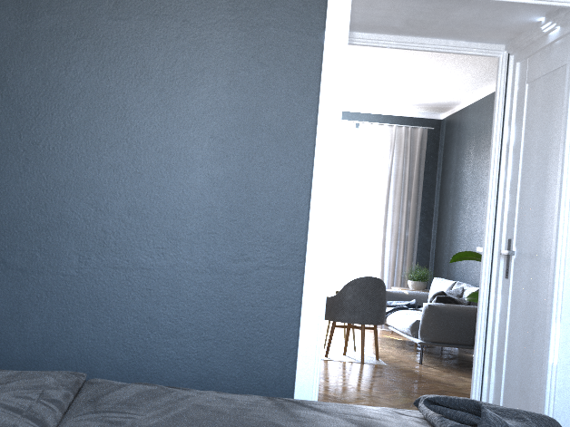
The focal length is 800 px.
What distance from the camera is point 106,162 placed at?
341 cm

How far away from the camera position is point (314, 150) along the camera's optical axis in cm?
349

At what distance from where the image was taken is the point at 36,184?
339 centimetres

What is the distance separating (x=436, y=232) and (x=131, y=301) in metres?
8.20

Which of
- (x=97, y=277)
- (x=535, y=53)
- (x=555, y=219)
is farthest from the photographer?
(x=535, y=53)

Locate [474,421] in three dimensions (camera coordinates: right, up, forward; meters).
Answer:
(0.43, -0.47, 1.86)

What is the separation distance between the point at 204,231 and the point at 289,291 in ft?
1.46

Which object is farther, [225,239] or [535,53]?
[535,53]

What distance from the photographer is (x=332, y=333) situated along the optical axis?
769 cm

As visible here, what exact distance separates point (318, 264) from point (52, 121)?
1.29 m

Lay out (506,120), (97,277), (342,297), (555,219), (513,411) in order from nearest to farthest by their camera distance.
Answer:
(513,411), (97,277), (555,219), (506,120), (342,297)

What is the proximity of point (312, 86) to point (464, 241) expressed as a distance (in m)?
6.72

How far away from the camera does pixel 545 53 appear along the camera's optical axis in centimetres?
410

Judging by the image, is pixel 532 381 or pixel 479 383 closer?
pixel 532 381

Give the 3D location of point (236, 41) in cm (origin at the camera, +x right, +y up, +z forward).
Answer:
(-21, 74, 347)

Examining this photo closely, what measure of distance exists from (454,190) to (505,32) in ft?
20.7

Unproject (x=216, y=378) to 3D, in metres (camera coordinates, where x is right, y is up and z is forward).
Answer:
(-0.29, -0.71, 3.42)

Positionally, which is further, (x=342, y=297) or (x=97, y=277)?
(x=342, y=297)

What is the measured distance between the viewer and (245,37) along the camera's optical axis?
348 centimetres

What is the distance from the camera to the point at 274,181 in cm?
347

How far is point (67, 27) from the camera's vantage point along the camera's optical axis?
3.42m

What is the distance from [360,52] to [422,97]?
90.9 inches

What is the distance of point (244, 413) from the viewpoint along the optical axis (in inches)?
78.6
